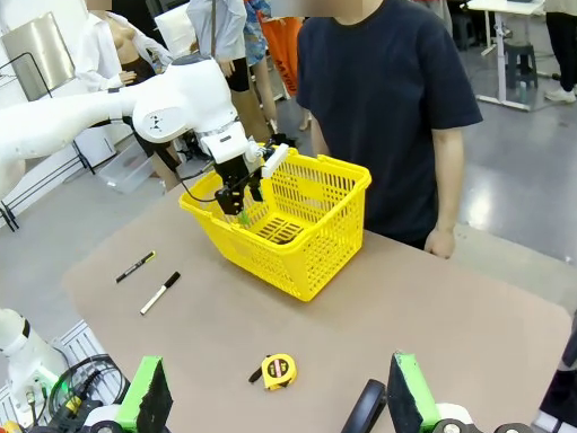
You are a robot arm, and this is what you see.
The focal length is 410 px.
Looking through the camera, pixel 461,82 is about 0.8 m away.
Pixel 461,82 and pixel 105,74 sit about 2.0 m from each other.
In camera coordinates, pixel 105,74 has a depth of 2.1 m.
